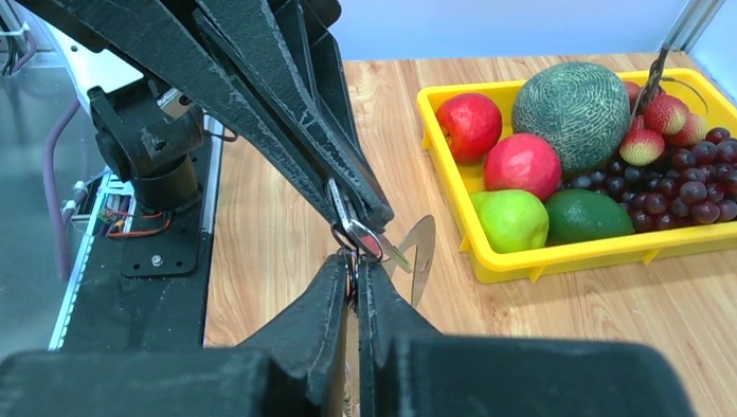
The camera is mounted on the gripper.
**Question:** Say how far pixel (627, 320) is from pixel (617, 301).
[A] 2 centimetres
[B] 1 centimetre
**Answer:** [A]

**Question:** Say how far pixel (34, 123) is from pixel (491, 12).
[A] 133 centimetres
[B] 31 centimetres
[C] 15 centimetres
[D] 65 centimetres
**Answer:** [D]

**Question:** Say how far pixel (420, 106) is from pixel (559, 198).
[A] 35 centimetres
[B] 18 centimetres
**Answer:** [B]

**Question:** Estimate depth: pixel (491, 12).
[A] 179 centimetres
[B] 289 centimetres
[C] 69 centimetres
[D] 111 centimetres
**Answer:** [C]

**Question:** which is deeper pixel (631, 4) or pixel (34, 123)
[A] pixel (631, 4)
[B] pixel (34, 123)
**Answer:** [A]

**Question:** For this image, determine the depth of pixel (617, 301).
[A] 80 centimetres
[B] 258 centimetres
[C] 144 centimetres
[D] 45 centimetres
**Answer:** [D]

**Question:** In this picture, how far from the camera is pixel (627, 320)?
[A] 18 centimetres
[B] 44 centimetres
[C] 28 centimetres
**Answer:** [B]

